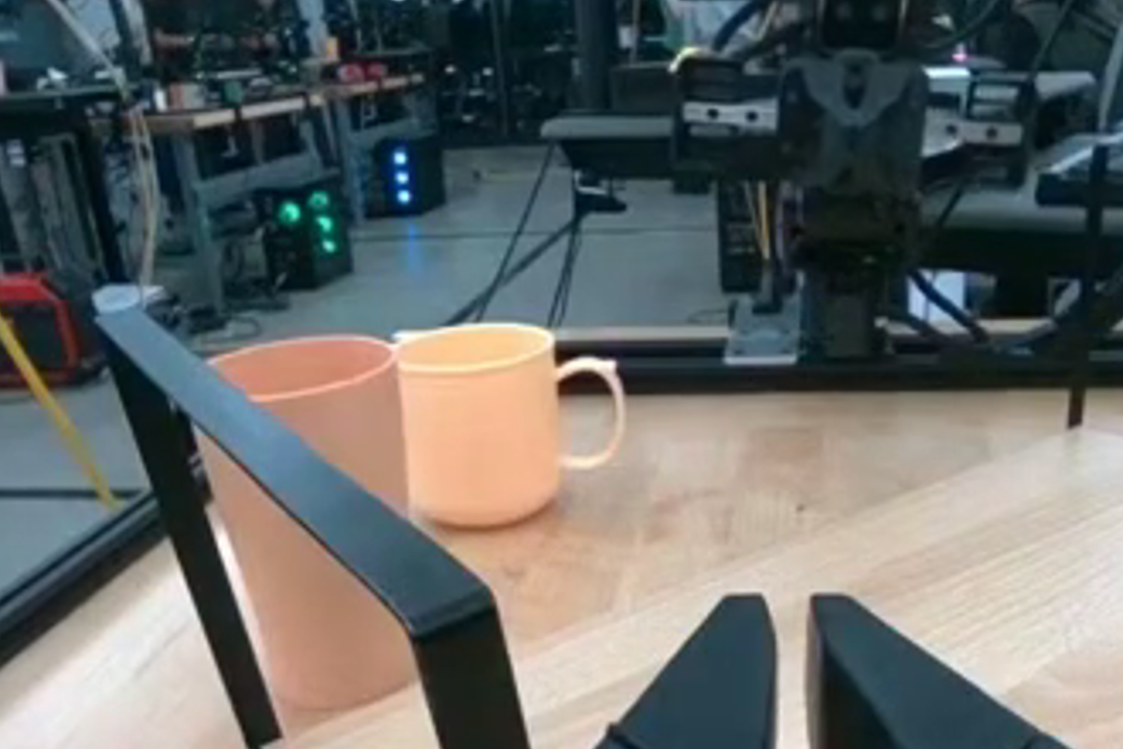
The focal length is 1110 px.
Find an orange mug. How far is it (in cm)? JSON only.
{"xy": [481, 369], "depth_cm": 53.7}
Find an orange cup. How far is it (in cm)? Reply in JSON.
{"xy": [352, 393], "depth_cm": 38.6}
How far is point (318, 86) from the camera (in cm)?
415.3
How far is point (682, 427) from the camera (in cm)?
70.6
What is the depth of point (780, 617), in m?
0.384
